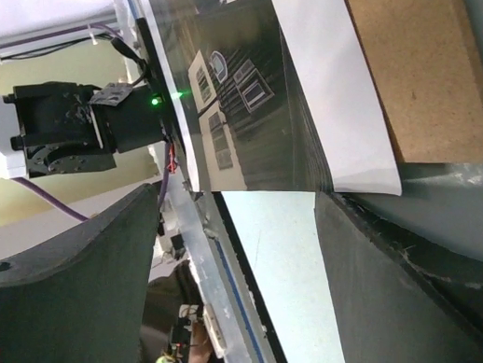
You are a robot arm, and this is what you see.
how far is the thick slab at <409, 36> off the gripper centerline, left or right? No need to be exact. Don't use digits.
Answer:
Right: four centimetres
